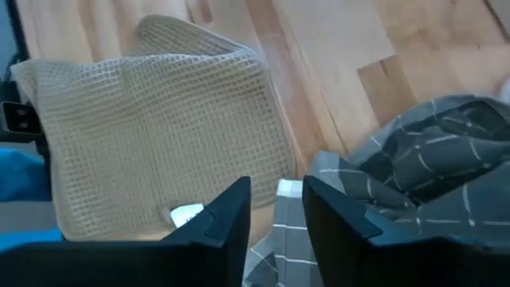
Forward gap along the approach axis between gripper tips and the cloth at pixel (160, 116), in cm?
22.1 cm.

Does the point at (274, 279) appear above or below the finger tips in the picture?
Below.

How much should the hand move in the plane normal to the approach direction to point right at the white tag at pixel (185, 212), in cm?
9.6 cm to the left; 13.1 cm down.

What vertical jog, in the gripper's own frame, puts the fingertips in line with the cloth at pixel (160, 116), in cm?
2.6 cm down.

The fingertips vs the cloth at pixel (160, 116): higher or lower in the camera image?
Lower.

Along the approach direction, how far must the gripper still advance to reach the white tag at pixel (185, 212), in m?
0.166 m.

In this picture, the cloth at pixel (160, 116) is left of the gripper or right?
Left.

